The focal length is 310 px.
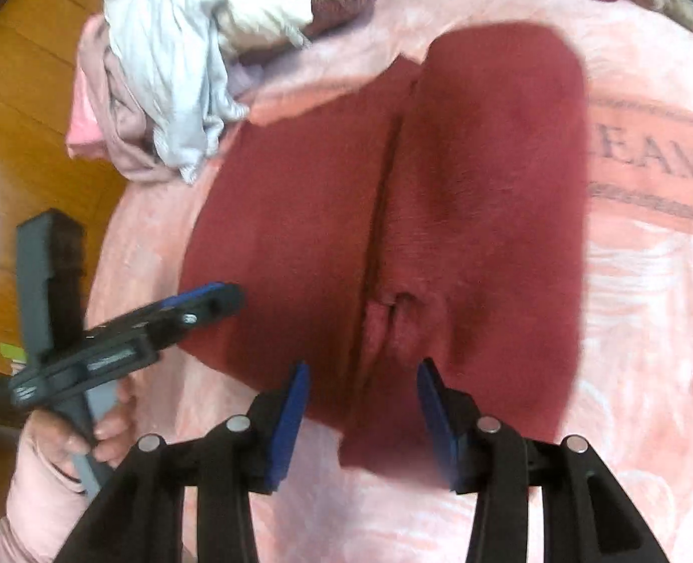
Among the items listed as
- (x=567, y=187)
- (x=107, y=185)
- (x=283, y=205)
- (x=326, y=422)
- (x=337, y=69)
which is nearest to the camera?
(x=567, y=187)

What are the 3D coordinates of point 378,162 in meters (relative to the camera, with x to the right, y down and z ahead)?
(0.025, -0.098, 0.239)

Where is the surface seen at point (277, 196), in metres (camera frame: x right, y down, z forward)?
(-0.065, -0.080, 0.279)

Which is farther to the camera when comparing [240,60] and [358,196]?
[240,60]

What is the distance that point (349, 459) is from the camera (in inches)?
7.15

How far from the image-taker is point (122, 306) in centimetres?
45.4

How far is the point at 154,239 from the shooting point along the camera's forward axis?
1.454ft

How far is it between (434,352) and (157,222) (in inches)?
19.77

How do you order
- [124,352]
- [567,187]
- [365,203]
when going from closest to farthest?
[124,352] < [567,187] < [365,203]

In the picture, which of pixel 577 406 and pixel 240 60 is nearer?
pixel 577 406

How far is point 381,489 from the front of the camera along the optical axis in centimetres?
17.4

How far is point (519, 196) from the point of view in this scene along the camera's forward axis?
0.527ft

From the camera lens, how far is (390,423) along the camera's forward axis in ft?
0.55

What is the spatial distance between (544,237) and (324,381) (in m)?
0.17

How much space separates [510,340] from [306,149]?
0.25m

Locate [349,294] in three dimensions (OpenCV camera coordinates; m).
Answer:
(0.002, 0.009, 0.212)

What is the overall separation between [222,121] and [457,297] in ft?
1.39

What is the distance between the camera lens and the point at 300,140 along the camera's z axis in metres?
0.29

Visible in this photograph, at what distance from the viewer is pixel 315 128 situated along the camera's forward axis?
11.32 inches

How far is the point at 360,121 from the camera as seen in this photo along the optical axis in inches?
10.39

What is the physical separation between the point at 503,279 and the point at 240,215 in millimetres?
246

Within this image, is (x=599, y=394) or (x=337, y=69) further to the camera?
(x=337, y=69)

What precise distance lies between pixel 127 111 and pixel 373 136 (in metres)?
0.47
